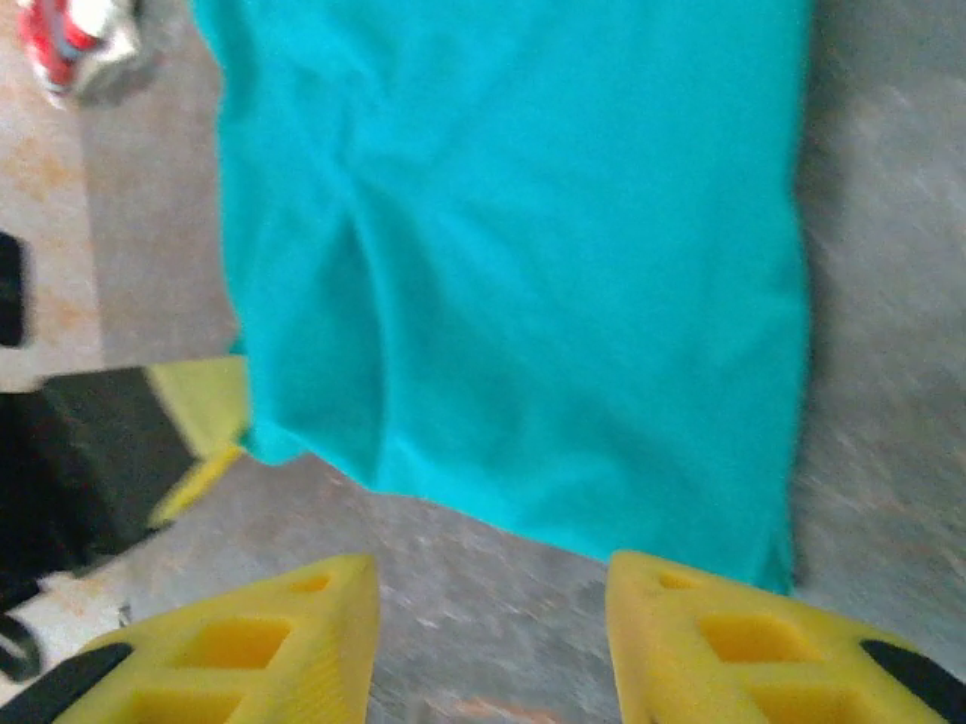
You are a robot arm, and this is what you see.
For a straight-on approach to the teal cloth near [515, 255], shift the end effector 7 millimeters right and 28 millimeters up.
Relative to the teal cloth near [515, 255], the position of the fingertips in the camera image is lower.
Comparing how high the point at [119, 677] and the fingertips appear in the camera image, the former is lower.
